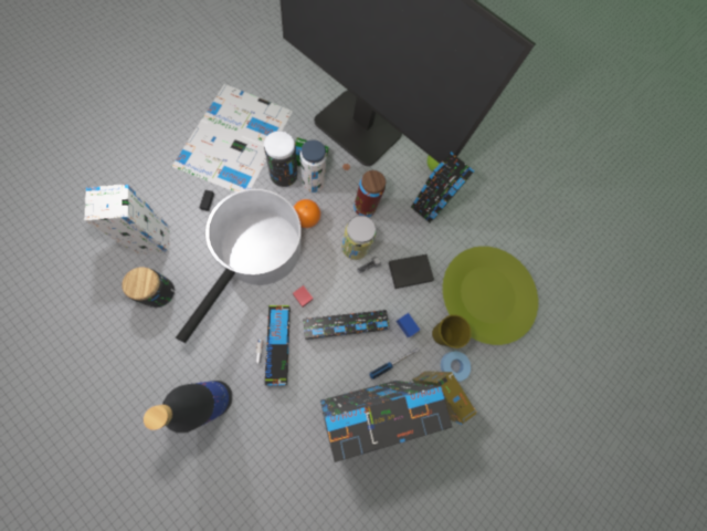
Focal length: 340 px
**Estimate the real-world distance between the jar near [313, 165] and the cup near [452, 332]. Measure in cm.**
approximately 52.3 cm

**What depth does the camera see the spot at [161, 241] at? Measure in cm.**
approximately 78.7 cm

**does the camera sit more than 130 cm from the jar near [313, 165]**
no

**How far back from the lens is the spot at [277, 37]? Measure in cm.**
approximately 105.4 cm

**Tell me the distance from the camera to the box near [277, 345]. Measure in cm.**
approximately 76.0 cm

